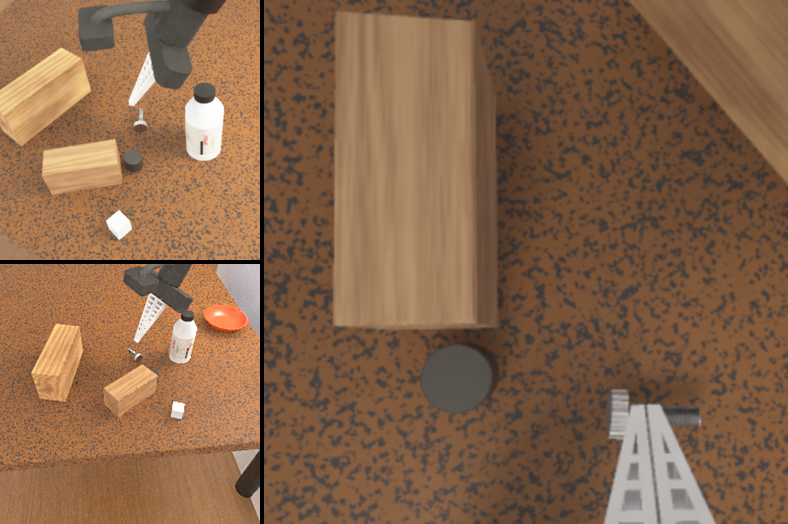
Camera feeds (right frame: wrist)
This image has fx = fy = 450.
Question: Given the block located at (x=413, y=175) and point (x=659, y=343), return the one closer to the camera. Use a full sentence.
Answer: Of the block located at (x=413, y=175) and point (x=659, y=343), the one in front from the camera's view is the block located at (x=413, y=175).

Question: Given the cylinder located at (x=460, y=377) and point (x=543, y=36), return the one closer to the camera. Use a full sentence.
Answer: Of the cylinder located at (x=460, y=377) and point (x=543, y=36), the one in front from the camera's view is the cylinder located at (x=460, y=377).

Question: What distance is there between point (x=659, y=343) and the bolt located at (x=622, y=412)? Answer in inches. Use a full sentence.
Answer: Taking depth into account, point (x=659, y=343) and the bolt located at (x=622, y=412) are 1.7in apart.

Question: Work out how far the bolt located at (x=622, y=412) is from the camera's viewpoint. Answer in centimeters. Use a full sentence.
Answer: Seen from the camera, the bolt located at (x=622, y=412) lies at a depth of 18.7cm.

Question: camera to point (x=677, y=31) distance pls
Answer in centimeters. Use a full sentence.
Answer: The z-distance from the camera to point (x=677, y=31) is 22.6cm.

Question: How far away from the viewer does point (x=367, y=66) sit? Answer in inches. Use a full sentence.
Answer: Point (x=367, y=66) has a depth from the camera of 7.4in.

